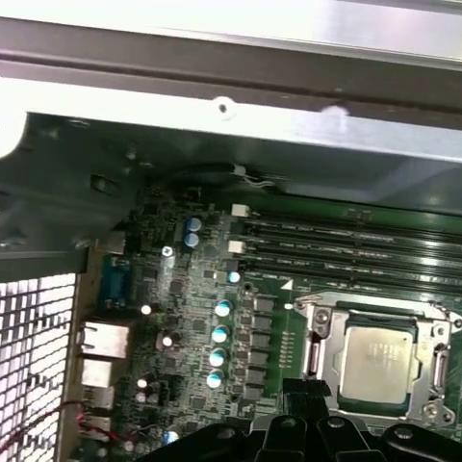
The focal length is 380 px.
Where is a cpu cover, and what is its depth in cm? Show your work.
Position in the image: (372, 303)
Edges: (302, 353), (446, 369)
Size in pixels = √((446 - 302)² + (369 - 353)²) = 145 px
Actual size ≈ 8.4 cm
Distance from the camera = focal length × actual size / size in pixels = 380 × 8.4 / 145 = 22.0 cm
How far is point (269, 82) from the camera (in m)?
0.078
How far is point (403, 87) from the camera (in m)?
0.077
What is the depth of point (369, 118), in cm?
7.8
